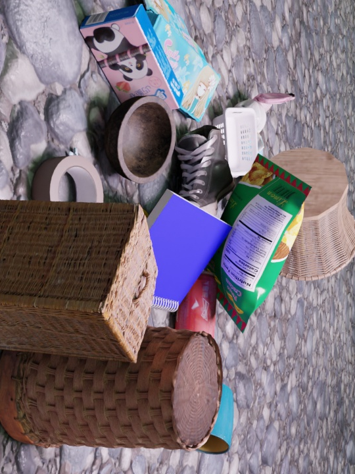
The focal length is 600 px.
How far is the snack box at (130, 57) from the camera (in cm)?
83.1
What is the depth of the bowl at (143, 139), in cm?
84.7
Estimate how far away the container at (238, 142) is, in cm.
118.0
